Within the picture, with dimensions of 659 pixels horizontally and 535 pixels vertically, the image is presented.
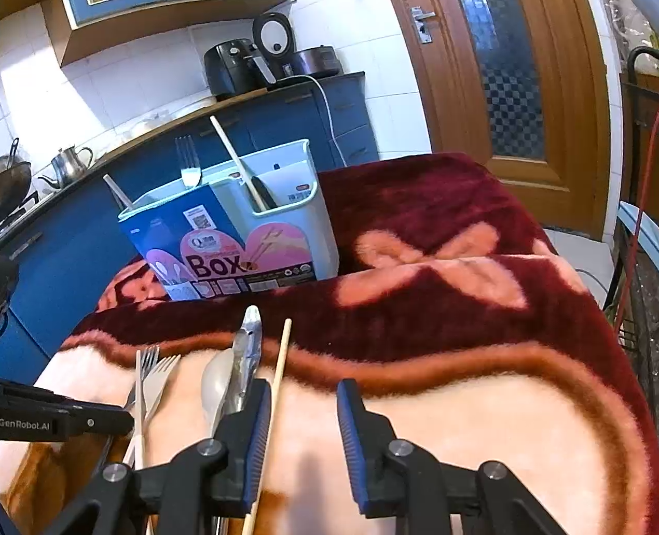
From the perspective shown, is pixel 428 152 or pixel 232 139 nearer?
pixel 232 139

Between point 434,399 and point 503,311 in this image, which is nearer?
point 434,399

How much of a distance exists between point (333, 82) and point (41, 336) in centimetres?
138.9

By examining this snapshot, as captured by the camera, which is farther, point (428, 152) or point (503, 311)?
point (428, 152)

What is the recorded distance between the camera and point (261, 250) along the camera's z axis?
25.5cm

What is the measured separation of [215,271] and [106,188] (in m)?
0.588

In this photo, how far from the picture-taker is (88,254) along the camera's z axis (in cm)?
60.0

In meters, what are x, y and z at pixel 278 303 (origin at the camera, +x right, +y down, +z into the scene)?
(-0.042, 0.029, 0.256)

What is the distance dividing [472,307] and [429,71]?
1362 millimetres

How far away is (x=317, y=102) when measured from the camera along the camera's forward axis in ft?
3.832

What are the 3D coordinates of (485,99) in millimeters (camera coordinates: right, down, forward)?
(671, -732, 1101)

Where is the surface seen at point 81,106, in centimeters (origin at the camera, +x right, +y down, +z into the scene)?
(-92.6, -67.6, 83.8)

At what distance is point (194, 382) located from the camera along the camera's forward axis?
7.92 inches

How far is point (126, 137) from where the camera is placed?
2.889ft

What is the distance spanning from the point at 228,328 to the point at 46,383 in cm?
26.9

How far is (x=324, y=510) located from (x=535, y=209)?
150.8cm

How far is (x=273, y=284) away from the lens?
10.97 inches

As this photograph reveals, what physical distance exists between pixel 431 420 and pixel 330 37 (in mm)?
1695

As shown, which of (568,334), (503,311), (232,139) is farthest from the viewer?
(232,139)

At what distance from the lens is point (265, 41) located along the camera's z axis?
1248 mm

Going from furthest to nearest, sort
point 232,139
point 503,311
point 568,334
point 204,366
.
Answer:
point 232,139 → point 204,366 → point 503,311 → point 568,334

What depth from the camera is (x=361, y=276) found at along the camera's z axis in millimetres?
254

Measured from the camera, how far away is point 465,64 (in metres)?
1.049
